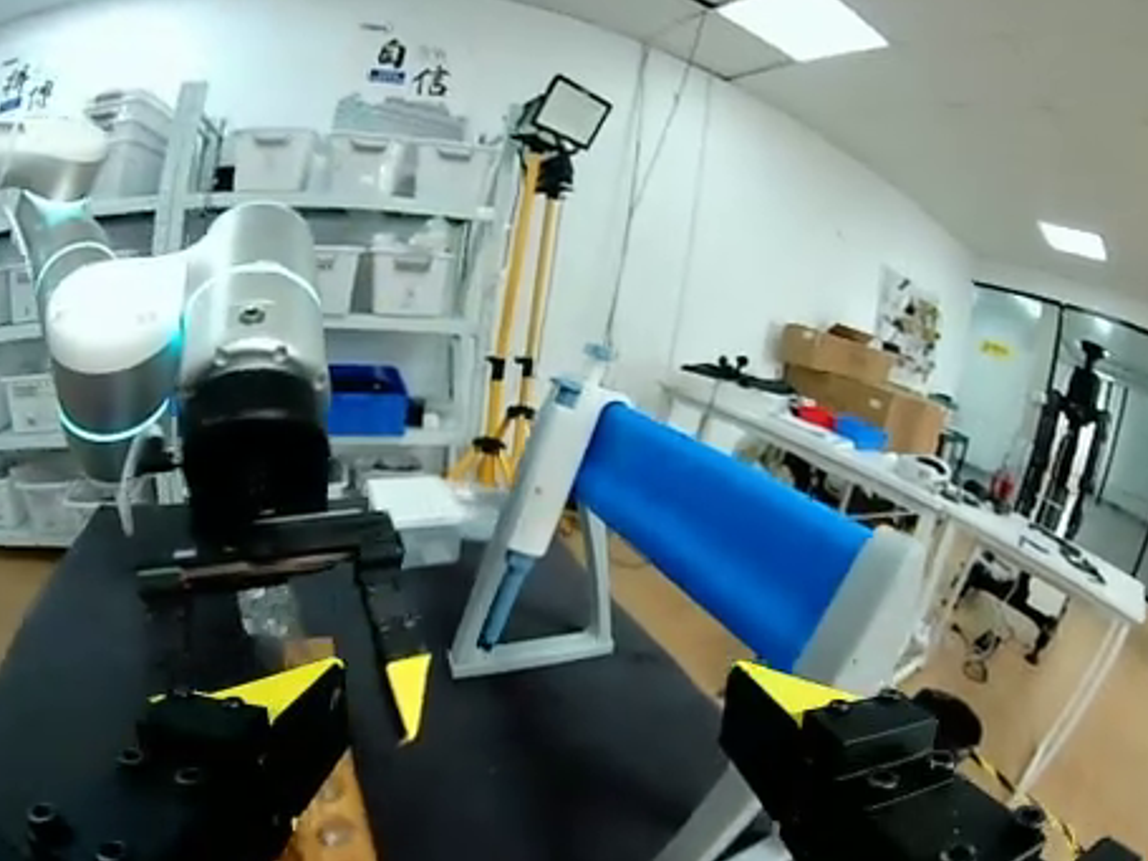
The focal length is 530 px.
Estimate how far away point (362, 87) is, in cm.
176.0
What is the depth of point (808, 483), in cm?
300.3
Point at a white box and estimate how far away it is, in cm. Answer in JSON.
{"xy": [410, 276], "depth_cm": 165.4}
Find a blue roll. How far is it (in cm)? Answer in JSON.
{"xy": [758, 549], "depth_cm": 21.8}
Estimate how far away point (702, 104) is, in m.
2.366
